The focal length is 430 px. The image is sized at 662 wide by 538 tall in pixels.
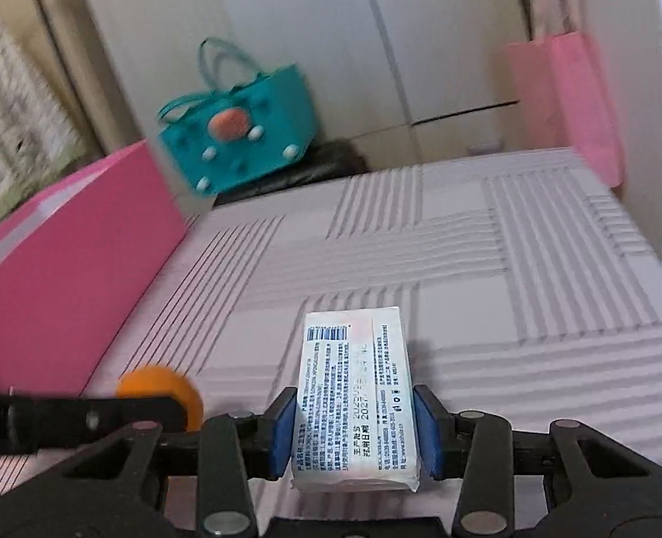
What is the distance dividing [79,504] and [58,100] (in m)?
1.444

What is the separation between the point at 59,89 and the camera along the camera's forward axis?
1107mm

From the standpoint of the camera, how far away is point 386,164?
1.116 m

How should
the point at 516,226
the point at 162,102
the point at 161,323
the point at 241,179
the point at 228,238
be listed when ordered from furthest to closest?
the point at 162,102 > the point at 241,179 > the point at 228,238 > the point at 161,323 > the point at 516,226

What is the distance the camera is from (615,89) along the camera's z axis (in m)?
0.511

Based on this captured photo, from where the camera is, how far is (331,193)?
36.3cm

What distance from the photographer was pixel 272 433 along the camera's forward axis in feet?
0.326

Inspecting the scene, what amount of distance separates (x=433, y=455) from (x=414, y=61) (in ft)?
3.436

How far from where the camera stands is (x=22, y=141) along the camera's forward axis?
1.024 meters

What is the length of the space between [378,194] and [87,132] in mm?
1253

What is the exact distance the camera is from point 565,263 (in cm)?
18.6

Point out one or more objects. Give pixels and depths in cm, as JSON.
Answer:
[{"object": "white tissue pack", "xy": [355, 397], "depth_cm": 13.0}]

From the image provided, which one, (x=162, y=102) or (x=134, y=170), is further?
(x=162, y=102)

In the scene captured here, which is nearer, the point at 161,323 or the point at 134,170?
the point at 161,323

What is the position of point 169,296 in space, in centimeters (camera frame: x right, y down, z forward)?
(-12.0, 1.9, 30.9)

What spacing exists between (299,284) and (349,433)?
0.463 ft

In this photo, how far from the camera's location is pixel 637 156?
0.496 meters

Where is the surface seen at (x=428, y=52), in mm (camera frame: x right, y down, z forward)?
(229, -529, 951)
